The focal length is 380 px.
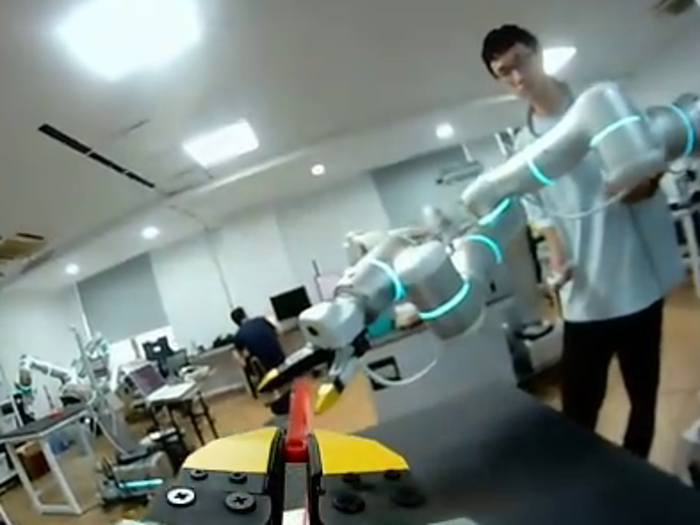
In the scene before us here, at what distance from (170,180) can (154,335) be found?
8.333 ft

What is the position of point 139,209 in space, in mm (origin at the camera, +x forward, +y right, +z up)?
(3726, -2329, 615)

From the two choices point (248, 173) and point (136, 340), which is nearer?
point (248, 173)

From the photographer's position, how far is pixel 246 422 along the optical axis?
3.524 m

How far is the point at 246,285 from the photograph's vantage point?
493.6 cm

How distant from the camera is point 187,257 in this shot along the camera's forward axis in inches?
193.41

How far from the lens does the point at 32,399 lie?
1.957 metres

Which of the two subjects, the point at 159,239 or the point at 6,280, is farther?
the point at 159,239

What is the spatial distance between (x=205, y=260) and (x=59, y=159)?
2947 mm

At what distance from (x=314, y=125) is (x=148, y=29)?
7.454ft

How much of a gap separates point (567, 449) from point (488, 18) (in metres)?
3.086

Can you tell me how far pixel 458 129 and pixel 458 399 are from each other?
470.0cm

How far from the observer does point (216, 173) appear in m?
3.763

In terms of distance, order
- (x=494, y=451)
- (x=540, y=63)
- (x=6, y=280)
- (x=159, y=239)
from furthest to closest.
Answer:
(x=159, y=239) > (x=6, y=280) > (x=540, y=63) > (x=494, y=451)

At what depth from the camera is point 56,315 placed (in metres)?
4.441

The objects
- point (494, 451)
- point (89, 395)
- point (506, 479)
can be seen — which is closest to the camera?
point (506, 479)

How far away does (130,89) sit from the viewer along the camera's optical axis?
1842 mm

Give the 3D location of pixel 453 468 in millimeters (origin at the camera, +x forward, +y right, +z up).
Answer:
(583, 194, -362)

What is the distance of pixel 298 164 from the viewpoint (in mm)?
4138

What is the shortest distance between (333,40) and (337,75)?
0.502 meters

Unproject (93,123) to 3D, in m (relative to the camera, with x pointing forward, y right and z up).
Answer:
(1.944, -1.655, 0.941)

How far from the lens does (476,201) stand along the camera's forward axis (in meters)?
0.893

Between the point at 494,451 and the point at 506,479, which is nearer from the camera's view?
the point at 506,479
